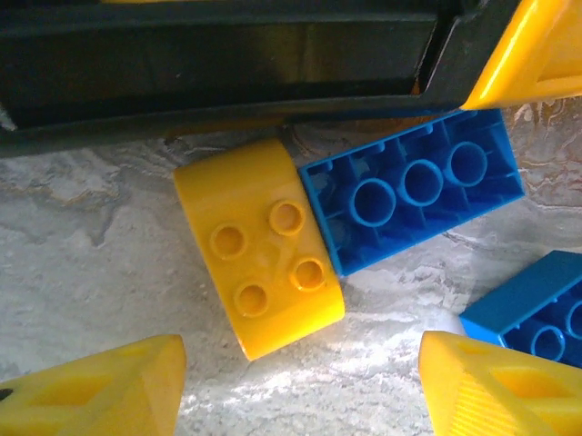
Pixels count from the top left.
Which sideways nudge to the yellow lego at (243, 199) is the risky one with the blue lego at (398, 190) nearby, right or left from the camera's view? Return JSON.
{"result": "right"}
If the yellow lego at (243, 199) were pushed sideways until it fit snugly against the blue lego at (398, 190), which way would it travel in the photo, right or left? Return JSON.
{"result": "right"}
